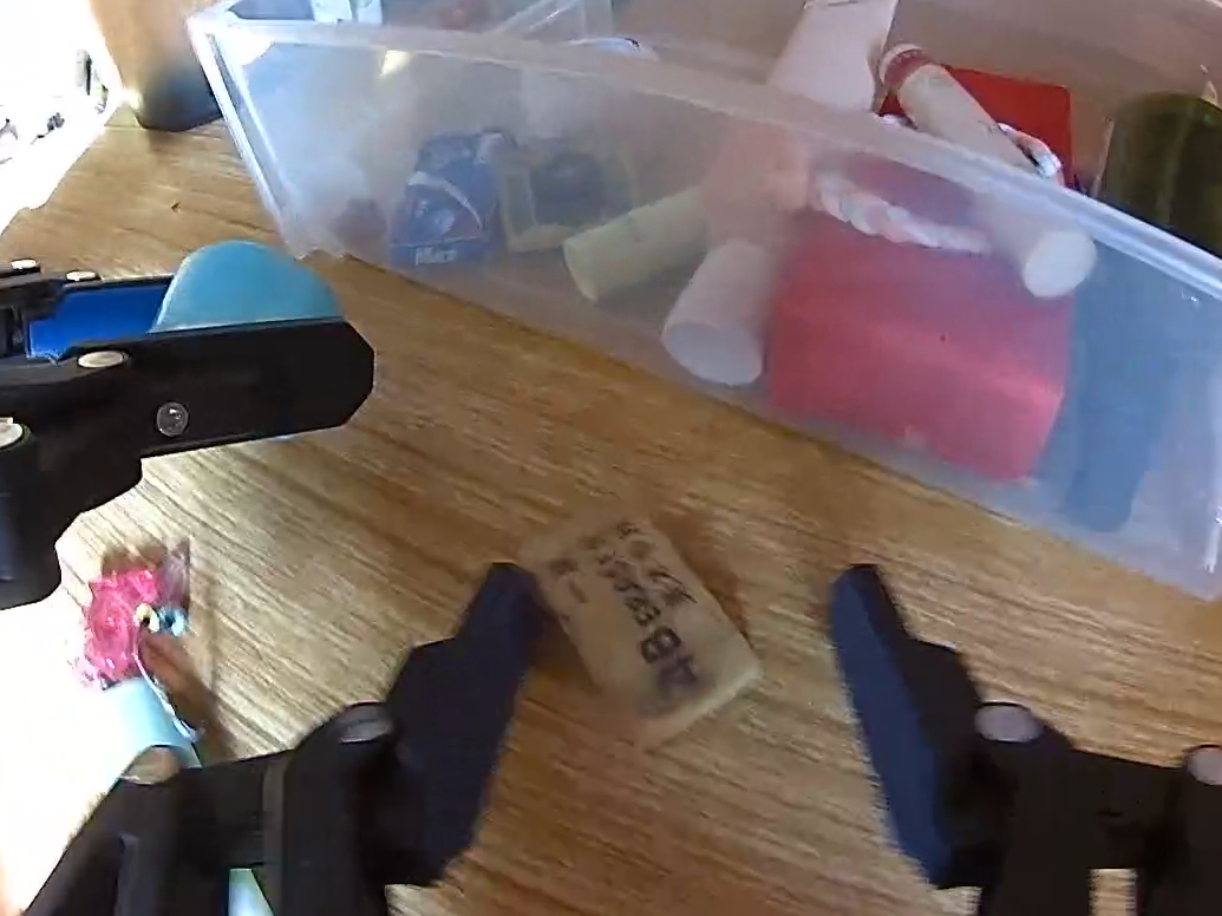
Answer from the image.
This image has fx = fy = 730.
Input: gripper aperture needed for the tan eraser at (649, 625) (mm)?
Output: 25
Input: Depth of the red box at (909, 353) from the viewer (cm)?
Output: 11.4
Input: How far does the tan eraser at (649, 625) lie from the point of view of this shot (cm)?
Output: 11.8
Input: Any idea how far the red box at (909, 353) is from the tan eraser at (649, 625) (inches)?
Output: 2.4
